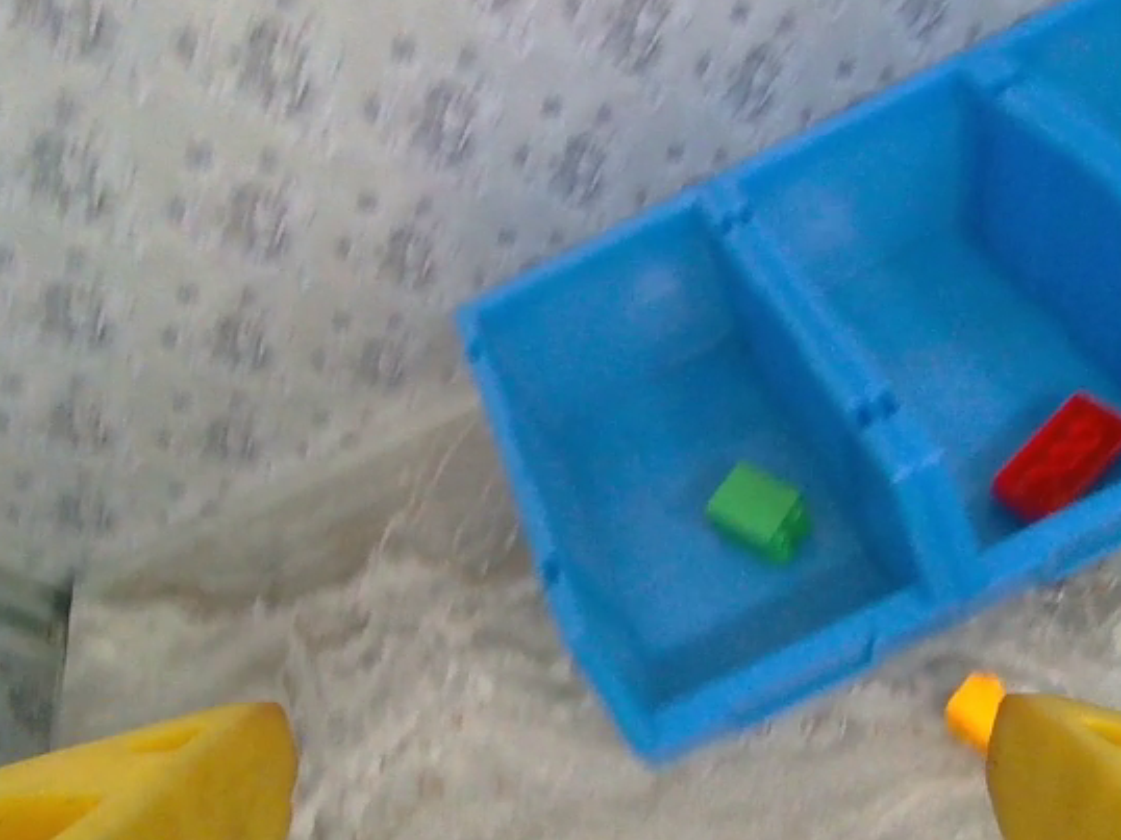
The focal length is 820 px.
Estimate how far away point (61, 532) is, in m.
0.562
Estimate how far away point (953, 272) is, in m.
0.486
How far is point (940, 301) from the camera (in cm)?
47.8
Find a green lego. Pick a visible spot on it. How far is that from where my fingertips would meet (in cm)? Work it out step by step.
Where the fingertips would meet: at (636, 744), depth ≈ 9.3 cm
Green lego: at (755, 509), depth ≈ 40.9 cm
Ahead = object depth - fingertip depth = 40.9 - 9.3 = 31.6 cm
Right of the fingertips ≈ 6.4 cm
Down from the fingertips ≈ 0.1 cm
Distance = √(ahead² + right² + down²) = √(31.6² + 6.4² + 0.1²) = 32.2 cm
